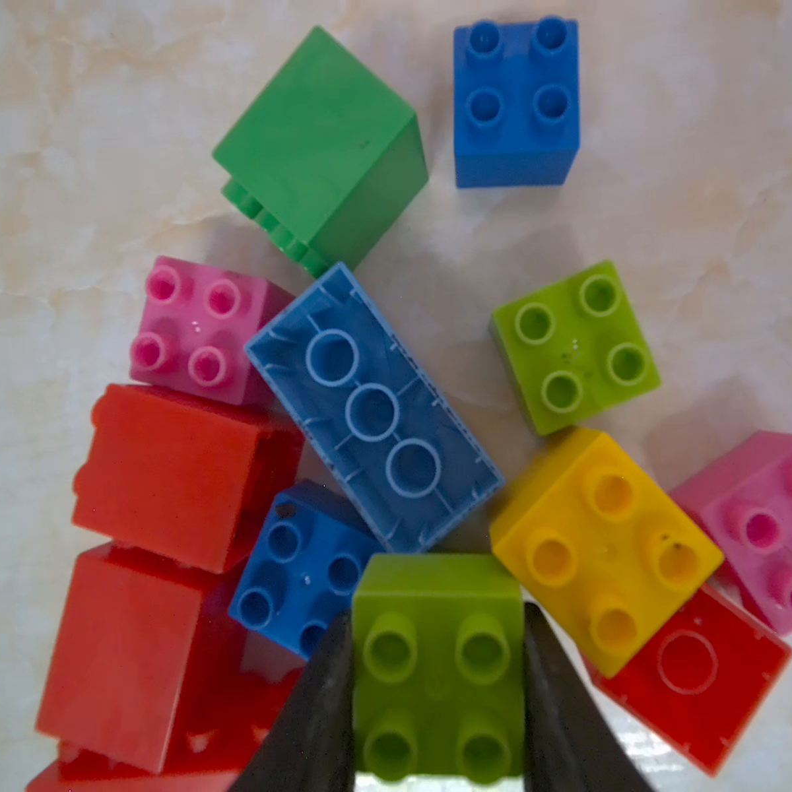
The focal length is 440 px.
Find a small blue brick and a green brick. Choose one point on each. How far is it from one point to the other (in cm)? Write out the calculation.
Small blue brick: at (400, 452), depth ≈ 10.8 cm
Green brick: at (321, 155), depth ≈ 10.2 cm
Offset across the image ≈ 6.7 cm
Depth offset = 10.8 − 10.2 = 0.6 cm
Total distance = √(offset across the image² + depth offset²) = √(6.7² + 0.6²) = 6.7 cm
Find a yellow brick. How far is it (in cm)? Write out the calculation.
Location: (598, 542)
Opposite edges: (539, 601), (658, 487)
Span in the image = √((658 − 539)² + (601 − 487)²) = 165 px
True span ≈ 3.1 cm
Distance = focal length × true span / span in the image = 440 × 3.1 / 165 = 8.3 cm
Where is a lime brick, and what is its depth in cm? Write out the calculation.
Location: (571, 342)
Opposite edges: (512, 374), (637, 322)
Span in the image = √((637 − 512)² + (374 − 322)²) = 135 px
True span ≈ 3.2 cm
Distance = focal length × true span / span in the image = 440 × 3.2 / 135 = 10.4 cm
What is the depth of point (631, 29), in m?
0.128
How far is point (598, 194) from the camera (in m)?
0.127
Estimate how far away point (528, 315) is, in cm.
10.7
